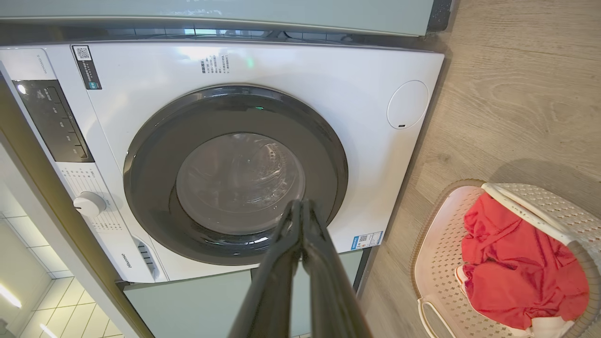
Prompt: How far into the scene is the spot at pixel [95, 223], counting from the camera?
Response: Close to 528 millimetres.

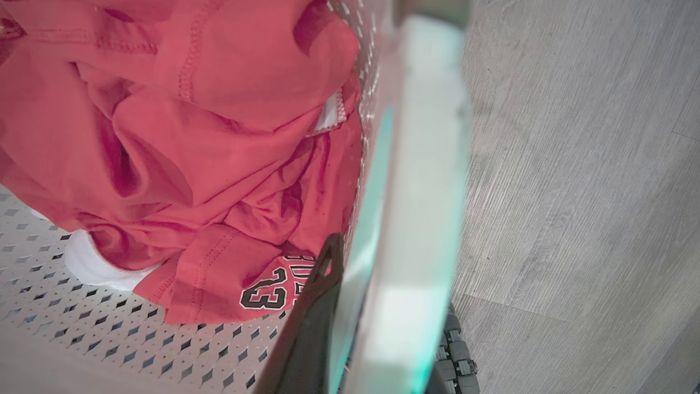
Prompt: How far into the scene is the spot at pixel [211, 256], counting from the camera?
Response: Close to 194 millimetres.

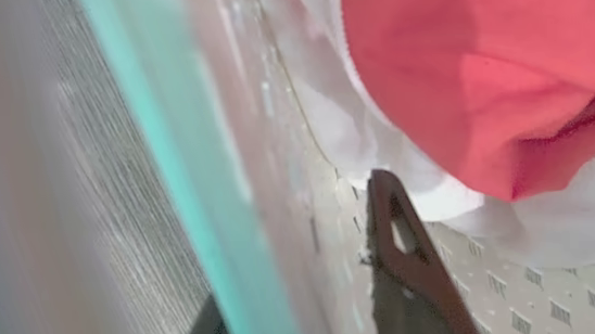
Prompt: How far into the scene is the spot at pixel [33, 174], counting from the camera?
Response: Close to 274 millimetres.

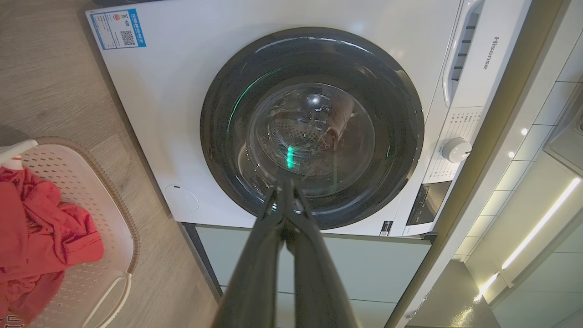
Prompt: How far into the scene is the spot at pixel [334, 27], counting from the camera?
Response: Close to 377 millimetres.

